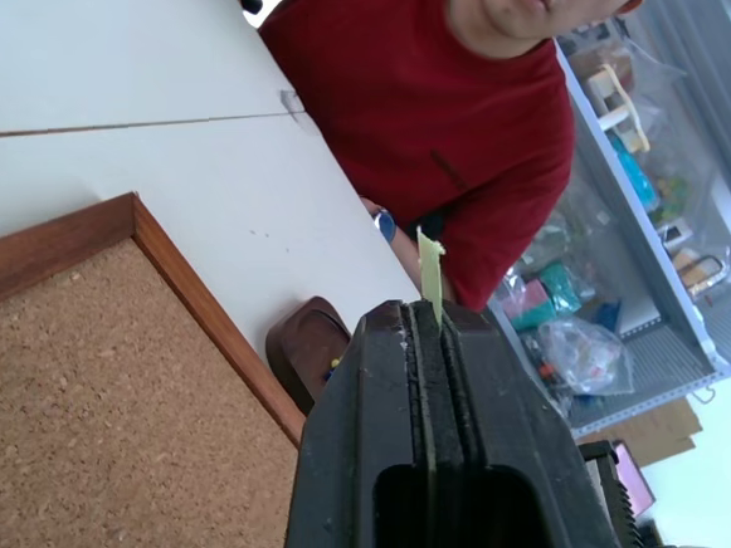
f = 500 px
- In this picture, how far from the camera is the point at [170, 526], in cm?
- 16.7 centimetres
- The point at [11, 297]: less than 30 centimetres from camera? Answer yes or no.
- yes
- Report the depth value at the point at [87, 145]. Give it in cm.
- 23.9 centimetres
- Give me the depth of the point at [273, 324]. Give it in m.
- 0.304 metres
